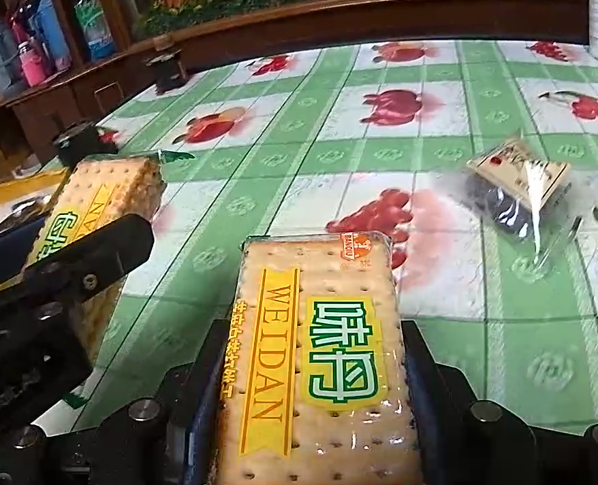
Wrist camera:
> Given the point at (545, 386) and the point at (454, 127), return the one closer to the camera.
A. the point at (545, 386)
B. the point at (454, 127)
A
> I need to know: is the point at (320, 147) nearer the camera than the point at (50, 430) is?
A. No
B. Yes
A
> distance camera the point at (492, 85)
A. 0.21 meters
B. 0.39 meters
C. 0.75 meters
B
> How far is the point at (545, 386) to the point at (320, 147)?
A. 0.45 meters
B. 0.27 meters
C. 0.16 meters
B
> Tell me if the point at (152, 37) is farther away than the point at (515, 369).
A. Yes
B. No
A
